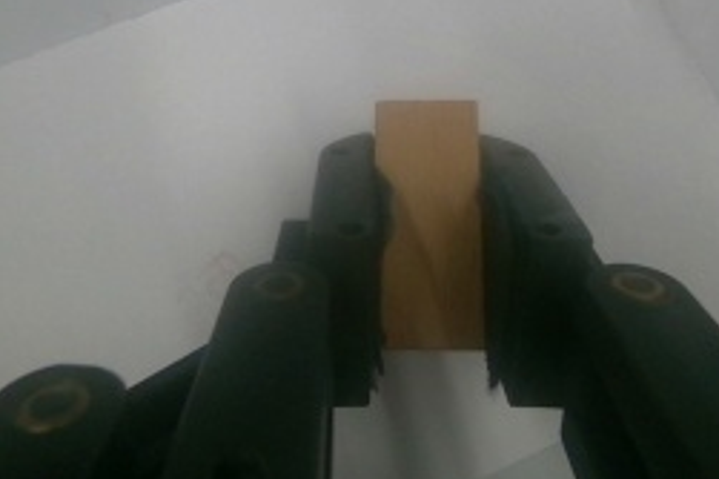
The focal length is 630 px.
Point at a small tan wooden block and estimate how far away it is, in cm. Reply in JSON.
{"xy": [428, 164], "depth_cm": 9.0}
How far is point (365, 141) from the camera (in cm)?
9.7
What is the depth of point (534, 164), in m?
0.088
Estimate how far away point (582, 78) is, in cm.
11.5
